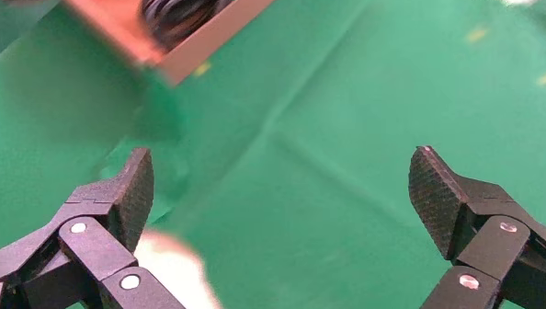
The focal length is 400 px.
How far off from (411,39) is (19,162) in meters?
0.353

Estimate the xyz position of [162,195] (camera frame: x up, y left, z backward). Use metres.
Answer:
(-0.032, 0.088, -0.315)

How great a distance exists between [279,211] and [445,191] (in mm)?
190

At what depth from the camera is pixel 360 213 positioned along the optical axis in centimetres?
30.8

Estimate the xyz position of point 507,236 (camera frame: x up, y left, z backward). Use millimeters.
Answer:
(-20, -58, -101)

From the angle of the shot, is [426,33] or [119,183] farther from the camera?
[426,33]

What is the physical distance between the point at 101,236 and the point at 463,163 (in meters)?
0.292

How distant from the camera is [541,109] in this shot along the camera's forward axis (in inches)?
13.04

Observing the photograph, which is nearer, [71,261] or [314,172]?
[71,261]

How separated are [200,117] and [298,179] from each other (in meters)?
0.097

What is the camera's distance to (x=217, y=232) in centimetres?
30.5

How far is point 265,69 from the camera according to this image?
1.140 ft

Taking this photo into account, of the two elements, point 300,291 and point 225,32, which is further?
point 225,32

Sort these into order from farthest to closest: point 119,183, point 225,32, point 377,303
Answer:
point 225,32 > point 377,303 > point 119,183

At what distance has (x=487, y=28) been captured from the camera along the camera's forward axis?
357 millimetres

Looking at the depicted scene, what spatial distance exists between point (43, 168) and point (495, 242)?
1.089ft

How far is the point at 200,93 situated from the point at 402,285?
0.218 metres

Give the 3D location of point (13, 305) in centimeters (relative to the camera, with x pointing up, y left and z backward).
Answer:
(-3.3, 5.7, -8.7)

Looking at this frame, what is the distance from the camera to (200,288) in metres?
0.293

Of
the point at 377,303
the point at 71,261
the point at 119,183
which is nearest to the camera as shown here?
the point at 71,261

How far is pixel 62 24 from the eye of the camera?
36.9 centimetres

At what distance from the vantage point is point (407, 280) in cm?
29.3

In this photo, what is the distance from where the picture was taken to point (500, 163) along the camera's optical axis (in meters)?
0.318
